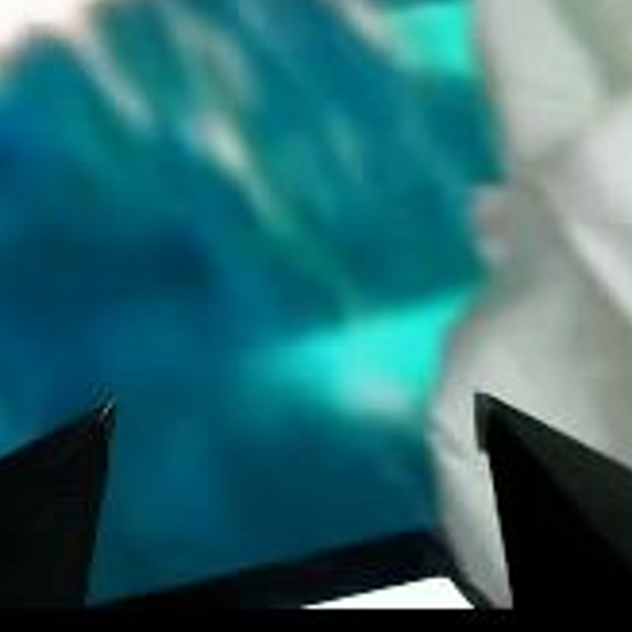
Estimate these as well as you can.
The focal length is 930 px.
The real-world distance between the spot at pixel (186, 387) and the spot at pixel (1, 279) is approximately 0.083m.
Along the camera's viewing axis, the spot at pixel (329, 63) is 0.368m out.
The spot at pixel (186, 387) sits 0.367m from the camera.
From where the picture was taken, the spot at pixel (1, 279) is about 0.349m away.
The spot at pixel (233, 329) appears at a camera distance of 0.373m.
Relative to the camera, the spot at pixel (429, 576) sits at a depth of 0.388m.
